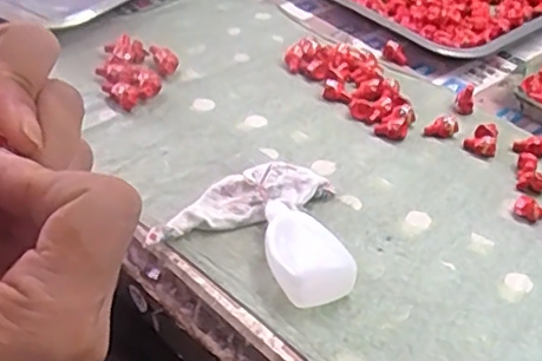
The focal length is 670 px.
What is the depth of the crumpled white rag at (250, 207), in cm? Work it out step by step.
Opposite edges: (146, 242), (325, 178)
Physical size ~ 13.0 cm
Apparent size = sqrt((325 - 146)**2 + (242 - 178)**2) = 190 px
Depth = focal length * physical size / apparent size = 670 * 13.0 / 190 = 45.8 cm
